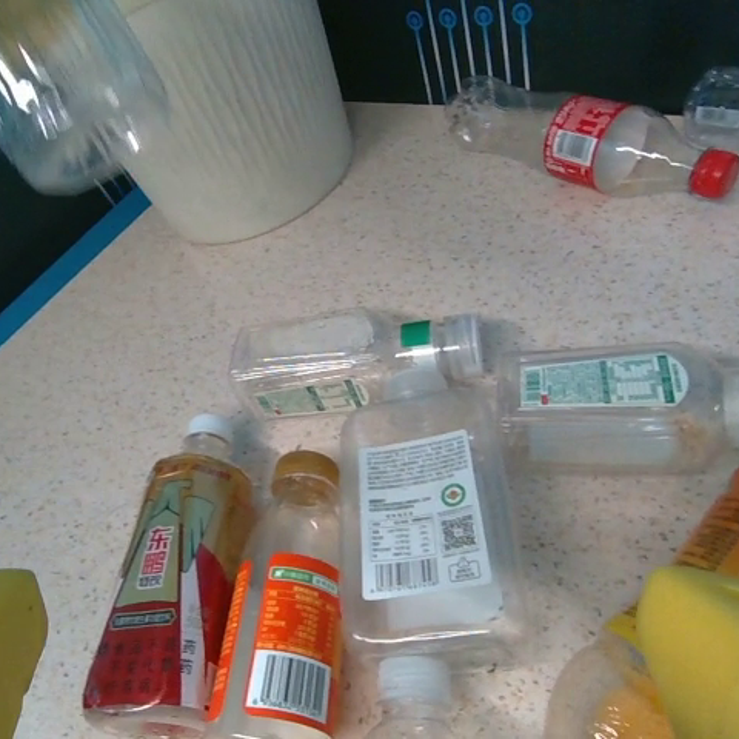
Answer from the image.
To place the bottle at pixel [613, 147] at the barcode label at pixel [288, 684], the robot would have to move it horizontally to the left in the image.
The barcode label is the target; the vertical direction the bottle needs to travel in the image is down.
Relative to the bottle, the barcode label in camera depth is closer.
